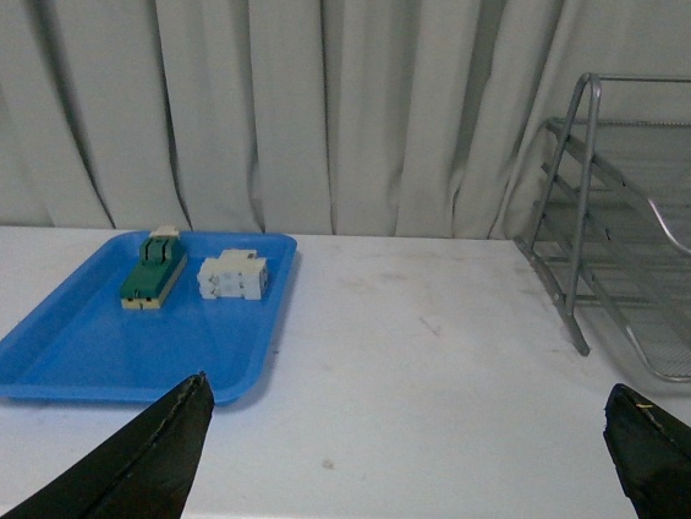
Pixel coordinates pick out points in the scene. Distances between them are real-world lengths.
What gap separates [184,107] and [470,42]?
37.5 cm

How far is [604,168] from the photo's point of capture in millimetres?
489

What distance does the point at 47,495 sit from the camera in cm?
6.6

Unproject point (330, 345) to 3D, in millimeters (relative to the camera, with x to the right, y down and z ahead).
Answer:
(-16, 94, 531)

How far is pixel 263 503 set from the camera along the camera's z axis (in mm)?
363

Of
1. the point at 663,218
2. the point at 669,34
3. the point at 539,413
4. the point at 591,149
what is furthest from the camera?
the point at 669,34

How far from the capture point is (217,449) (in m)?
0.407

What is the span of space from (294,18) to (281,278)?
0.312 m

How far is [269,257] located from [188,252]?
121mm

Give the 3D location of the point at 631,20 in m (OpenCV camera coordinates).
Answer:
(0.340, -0.284, 0.577)

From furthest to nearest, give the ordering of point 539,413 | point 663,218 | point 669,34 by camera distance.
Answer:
point 669,34
point 539,413
point 663,218

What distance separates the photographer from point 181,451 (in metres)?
0.086

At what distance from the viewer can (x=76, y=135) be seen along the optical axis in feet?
2.309

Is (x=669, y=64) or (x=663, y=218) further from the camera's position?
(x=669, y=64)

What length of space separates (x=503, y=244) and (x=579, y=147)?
219mm

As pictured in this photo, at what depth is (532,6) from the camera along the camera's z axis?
1.876 feet

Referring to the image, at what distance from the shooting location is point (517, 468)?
1.288 ft

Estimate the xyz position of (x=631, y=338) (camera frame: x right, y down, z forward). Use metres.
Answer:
(0.262, 0.072, 0.436)

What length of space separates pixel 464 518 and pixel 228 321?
1.097ft

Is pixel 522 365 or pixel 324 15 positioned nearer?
pixel 522 365

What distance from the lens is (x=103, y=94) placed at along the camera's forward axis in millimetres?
656

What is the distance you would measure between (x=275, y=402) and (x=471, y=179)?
421 millimetres

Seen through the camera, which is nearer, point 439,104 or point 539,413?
point 539,413
